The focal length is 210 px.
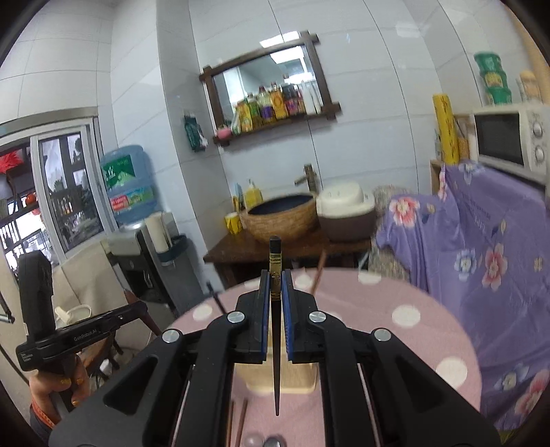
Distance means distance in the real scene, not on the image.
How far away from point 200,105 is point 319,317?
4.467 ft

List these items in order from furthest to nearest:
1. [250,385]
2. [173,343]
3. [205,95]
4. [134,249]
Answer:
[205,95]
[134,249]
[250,385]
[173,343]

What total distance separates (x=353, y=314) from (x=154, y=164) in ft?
3.627

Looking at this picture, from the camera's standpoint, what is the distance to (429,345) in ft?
0.908

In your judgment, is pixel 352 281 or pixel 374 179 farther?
pixel 374 179

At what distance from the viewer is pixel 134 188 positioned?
2.761 feet

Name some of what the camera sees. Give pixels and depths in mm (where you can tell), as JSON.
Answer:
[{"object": "dark chopstick", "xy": [276, 343]}, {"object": "cream utensil holder", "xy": [285, 378], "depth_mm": 274}]

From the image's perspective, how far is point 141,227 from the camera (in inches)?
32.98

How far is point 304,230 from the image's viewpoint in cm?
92.0

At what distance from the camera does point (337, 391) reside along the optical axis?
4.2 centimetres

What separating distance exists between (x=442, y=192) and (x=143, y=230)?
1.409 m

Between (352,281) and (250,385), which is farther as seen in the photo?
(352,281)

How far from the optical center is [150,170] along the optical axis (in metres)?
0.984

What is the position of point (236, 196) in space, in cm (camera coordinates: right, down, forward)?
(-23.9, -16.3, 129.9)

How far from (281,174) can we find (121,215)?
0.918 m

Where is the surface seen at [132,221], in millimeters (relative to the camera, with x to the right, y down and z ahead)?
(-710, -5, 882)

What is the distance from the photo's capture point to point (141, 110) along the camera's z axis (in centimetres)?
86.7

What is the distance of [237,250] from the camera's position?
982mm
